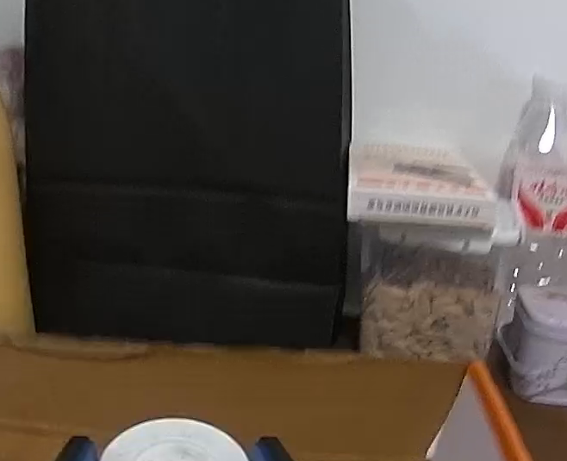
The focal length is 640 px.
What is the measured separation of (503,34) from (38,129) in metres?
0.397

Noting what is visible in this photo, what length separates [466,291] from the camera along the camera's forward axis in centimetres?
44.3

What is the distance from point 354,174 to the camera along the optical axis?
1.435ft

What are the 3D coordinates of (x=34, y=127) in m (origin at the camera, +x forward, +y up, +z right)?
(0.486, 0.087, -0.198)

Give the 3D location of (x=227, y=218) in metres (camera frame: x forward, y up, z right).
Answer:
(0.474, 0.009, -0.042)

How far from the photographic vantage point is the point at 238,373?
1.155 feet

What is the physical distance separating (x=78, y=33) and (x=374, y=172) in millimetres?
246

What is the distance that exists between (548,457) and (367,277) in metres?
0.182

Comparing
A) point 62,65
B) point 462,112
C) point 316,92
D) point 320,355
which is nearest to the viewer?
point 320,355

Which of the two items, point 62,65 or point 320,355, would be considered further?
point 62,65

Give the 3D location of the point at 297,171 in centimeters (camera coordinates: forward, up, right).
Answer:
(45.3, 4.2, 1.0)

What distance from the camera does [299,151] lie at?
449mm

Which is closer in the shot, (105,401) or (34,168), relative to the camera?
(105,401)

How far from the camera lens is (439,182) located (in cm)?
42.5

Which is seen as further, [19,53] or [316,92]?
[19,53]

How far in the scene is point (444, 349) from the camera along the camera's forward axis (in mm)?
450

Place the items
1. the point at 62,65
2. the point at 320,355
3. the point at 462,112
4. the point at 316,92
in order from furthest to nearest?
the point at 462,112 > the point at 62,65 > the point at 316,92 > the point at 320,355

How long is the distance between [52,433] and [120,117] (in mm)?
240

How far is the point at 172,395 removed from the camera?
14.14 inches

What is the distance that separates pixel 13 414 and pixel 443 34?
44.8cm

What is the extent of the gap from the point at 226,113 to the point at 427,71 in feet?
0.628

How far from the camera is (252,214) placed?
0.470 metres

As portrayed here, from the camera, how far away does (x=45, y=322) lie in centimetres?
52.6
